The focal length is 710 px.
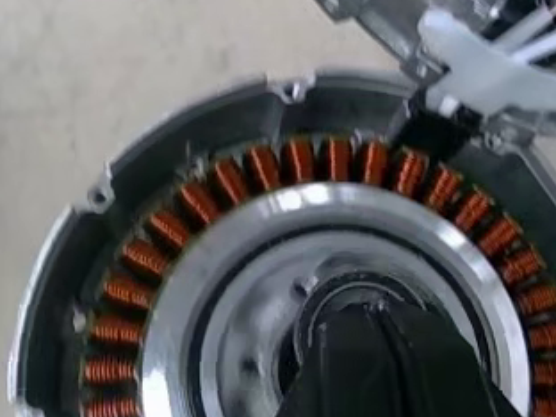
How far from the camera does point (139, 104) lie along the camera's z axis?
143 millimetres

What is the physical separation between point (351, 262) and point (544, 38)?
44 millimetres

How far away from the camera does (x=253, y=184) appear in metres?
0.119

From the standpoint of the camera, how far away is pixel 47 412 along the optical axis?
0.332 feet

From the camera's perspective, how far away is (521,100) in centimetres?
10.8

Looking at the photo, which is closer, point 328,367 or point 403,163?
point 328,367

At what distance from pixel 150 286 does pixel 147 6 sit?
0.216ft

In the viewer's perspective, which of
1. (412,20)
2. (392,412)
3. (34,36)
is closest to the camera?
(392,412)

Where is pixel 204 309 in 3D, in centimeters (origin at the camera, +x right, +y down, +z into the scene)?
(-1.1, 1.6, 10.9)

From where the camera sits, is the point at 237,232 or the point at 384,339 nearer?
the point at 384,339

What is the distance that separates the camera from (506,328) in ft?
0.375

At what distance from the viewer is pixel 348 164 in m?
0.121

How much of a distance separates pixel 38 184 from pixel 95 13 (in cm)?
3.8

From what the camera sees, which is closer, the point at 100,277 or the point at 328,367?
the point at 328,367

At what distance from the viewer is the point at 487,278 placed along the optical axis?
116 mm

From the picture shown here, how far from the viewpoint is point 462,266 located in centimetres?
11.6

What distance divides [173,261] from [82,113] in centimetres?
4.5

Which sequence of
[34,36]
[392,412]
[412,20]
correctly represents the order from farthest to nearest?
[34,36], [412,20], [392,412]

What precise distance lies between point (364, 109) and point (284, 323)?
0.040m

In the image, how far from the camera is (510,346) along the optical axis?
0.373 feet

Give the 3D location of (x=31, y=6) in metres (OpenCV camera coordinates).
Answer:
(-0.050, -0.041, 0.147)

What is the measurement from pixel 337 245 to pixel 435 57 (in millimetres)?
33

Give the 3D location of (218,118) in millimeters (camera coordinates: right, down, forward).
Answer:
(-9, -14, 116)
